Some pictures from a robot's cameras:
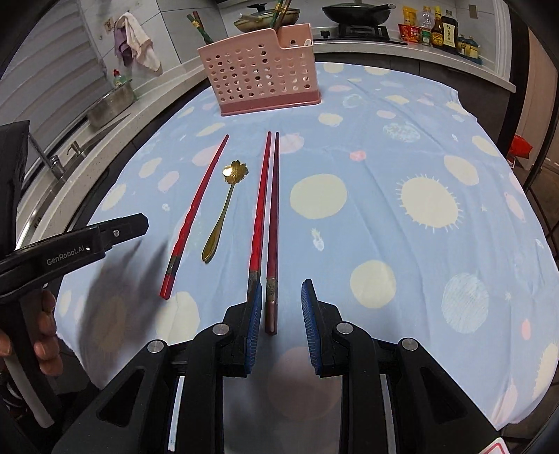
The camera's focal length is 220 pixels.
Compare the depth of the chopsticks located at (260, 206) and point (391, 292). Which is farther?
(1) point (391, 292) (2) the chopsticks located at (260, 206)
2
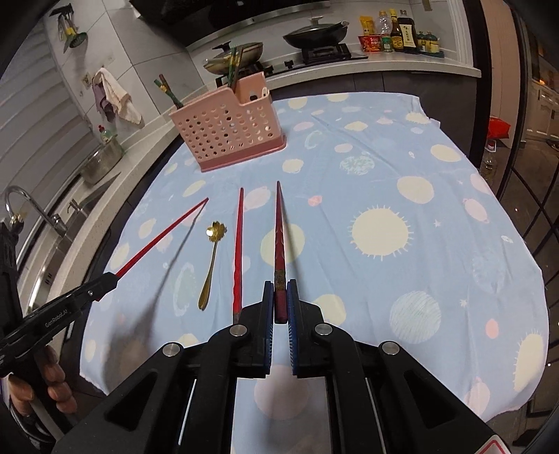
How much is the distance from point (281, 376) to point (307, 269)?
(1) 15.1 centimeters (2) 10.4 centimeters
2
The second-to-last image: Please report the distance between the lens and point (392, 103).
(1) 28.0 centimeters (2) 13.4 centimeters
1
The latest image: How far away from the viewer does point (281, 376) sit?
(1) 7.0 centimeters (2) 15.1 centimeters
2
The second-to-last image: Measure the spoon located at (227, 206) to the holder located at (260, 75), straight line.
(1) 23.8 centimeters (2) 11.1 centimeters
1
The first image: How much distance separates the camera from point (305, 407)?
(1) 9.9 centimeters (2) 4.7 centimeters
1
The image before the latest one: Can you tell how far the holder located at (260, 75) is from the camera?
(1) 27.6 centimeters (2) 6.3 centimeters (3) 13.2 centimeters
1
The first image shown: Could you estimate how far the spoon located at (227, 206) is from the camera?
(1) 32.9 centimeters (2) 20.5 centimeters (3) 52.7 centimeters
2
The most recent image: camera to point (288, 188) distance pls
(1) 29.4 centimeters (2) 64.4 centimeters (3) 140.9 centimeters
1
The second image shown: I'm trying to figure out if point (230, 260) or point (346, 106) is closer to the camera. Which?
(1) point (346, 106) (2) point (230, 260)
2
